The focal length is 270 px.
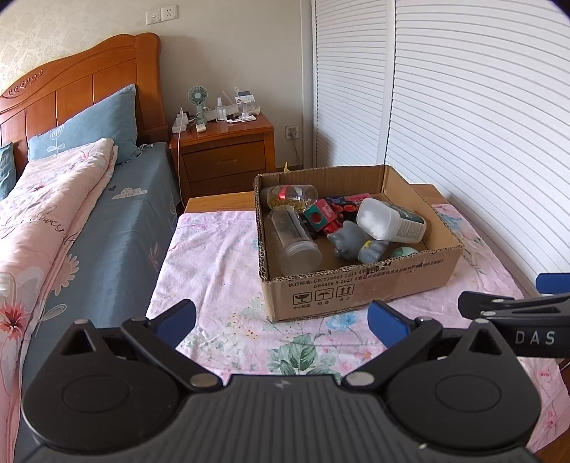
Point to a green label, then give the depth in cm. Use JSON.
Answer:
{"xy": [408, 216], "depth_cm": 32.1}

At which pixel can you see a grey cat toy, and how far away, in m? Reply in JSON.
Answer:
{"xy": [352, 241], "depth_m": 0.327}

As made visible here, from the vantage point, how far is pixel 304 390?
0.055 m

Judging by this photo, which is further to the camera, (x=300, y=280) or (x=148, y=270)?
(x=148, y=270)

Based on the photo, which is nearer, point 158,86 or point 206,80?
point 158,86

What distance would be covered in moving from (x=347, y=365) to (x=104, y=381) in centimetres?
25.8

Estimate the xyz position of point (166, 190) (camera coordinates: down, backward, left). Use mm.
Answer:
(-197, -965, 455)

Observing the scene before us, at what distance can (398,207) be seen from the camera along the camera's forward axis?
0.346 m

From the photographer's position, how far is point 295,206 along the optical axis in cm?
38.9

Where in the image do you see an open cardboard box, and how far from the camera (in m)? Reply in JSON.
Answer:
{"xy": [357, 288], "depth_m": 0.283}

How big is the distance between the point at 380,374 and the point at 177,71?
1.525m

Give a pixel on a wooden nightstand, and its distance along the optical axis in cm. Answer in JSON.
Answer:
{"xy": [225, 150], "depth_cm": 111.7}

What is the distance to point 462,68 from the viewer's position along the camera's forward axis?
405 mm

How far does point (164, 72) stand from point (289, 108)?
0.764m

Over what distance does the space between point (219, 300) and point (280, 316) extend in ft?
0.296

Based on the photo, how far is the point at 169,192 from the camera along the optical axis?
1.000 metres

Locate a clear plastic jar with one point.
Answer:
[291,238]

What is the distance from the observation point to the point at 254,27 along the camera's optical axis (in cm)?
108.6

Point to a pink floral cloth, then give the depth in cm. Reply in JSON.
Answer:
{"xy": [221, 270], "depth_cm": 37.5}

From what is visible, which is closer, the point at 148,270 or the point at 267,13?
the point at 148,270

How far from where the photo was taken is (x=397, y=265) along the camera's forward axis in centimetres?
26.9

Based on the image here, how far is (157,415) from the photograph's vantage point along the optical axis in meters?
0.044

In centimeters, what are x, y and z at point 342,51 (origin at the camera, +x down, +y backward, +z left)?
(-82.9, -93.1, -27.0)
